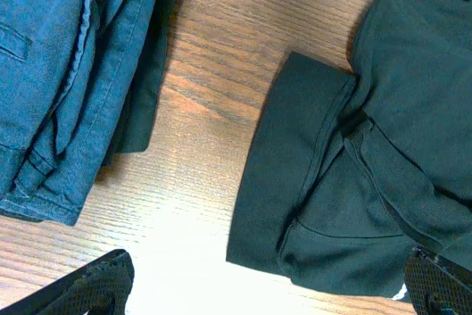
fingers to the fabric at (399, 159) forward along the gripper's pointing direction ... 20.1 centimeters
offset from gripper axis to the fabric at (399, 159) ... 13.4 centimeters to the right; 5.9 centimeters down
